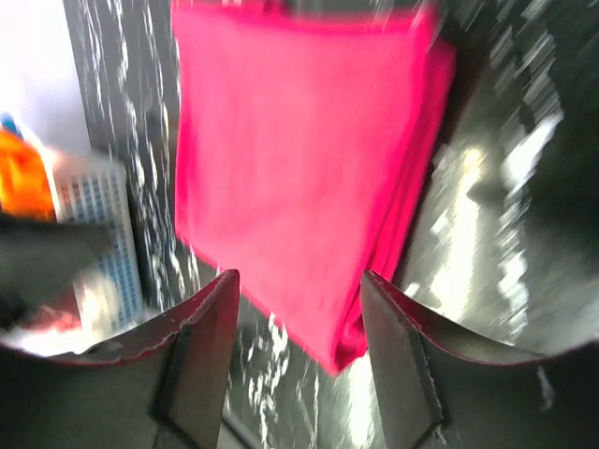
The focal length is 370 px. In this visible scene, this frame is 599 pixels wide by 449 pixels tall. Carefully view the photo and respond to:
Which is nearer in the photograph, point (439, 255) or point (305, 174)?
point (439, 255)

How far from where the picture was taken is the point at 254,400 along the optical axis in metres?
0.417

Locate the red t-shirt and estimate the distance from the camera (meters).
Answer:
[299,168], 0.225 meters

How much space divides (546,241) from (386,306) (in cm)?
10.1

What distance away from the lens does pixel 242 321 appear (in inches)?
15.36

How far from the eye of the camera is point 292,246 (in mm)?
243

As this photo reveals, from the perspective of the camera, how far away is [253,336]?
380 mm

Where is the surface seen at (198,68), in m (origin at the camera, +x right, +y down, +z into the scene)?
(-0.079, -0.121, 0.275)

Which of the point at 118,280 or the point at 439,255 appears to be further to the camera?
the point at 118,280

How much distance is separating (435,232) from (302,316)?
105 millimetres

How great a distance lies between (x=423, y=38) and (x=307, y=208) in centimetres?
11.3

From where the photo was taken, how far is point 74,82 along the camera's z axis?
678 mm

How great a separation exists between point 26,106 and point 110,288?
0.369 meters

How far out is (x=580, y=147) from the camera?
0.473 feet

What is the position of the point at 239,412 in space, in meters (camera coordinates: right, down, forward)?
(-0.080, 0.230, 0.456)

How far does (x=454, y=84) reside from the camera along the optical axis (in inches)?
6.85

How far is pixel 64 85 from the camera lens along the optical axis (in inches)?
26.25
